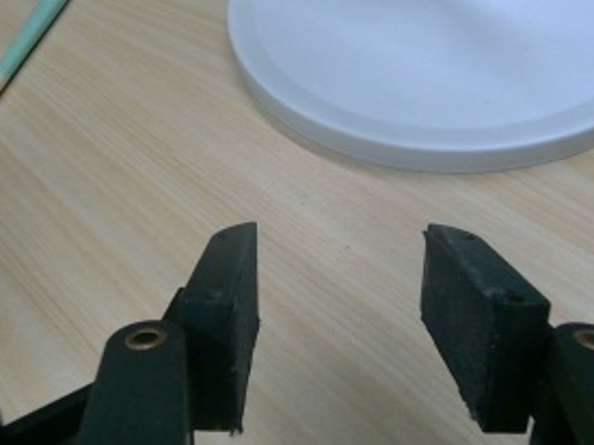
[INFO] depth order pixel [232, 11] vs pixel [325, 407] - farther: pixel [232, 11]
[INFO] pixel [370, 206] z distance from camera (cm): 17
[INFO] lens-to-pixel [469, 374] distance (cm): 8
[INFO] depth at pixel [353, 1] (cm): 22
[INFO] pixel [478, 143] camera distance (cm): 17
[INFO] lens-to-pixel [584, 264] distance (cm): 15
